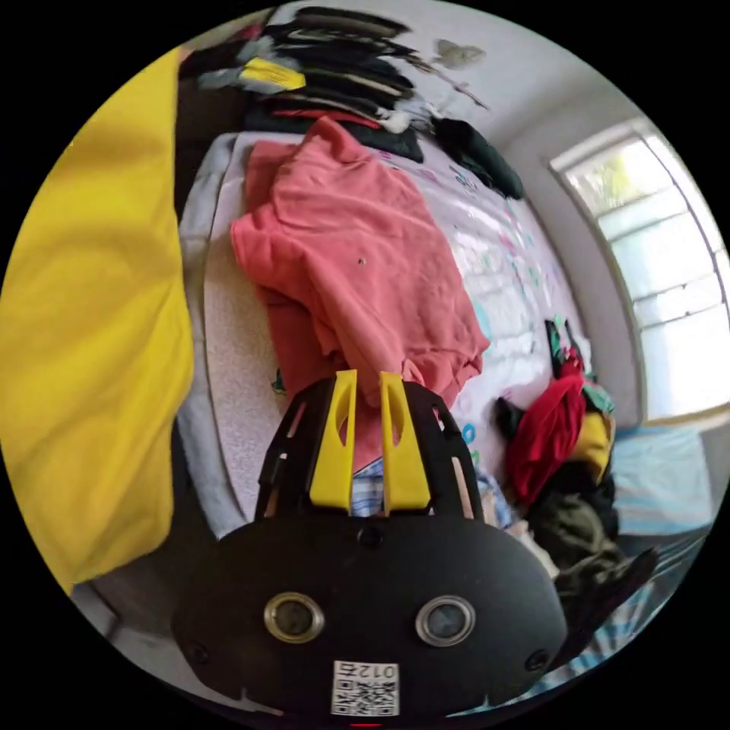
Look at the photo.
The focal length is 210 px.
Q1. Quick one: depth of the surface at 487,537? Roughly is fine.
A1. 42 mm

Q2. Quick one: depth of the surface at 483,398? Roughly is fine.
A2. 419 mm

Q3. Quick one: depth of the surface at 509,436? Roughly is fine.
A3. 441 mm

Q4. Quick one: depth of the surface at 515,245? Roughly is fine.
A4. 702 mm

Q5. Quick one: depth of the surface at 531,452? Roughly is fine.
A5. 383 mm

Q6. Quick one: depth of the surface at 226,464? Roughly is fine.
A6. 216 mm

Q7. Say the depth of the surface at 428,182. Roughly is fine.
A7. 486 mm

